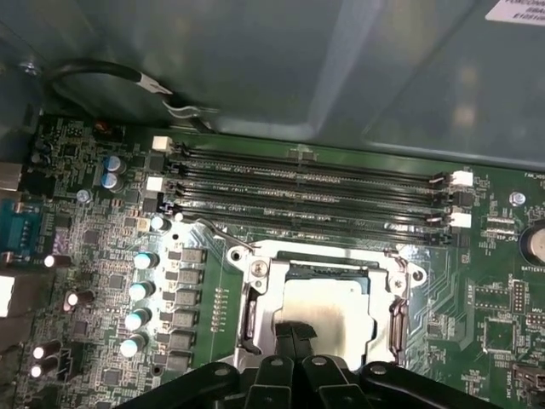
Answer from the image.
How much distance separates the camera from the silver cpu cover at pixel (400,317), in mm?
Roughly 166 millimetres.

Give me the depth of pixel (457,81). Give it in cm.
About 10.9 centimetres.

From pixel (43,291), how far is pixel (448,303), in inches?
I'd say 8.0 inches.

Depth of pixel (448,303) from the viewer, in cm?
It's 17.3 centimetres away.

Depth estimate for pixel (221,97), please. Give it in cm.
That's 14.9 centimetres.

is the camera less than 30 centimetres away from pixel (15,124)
Yes

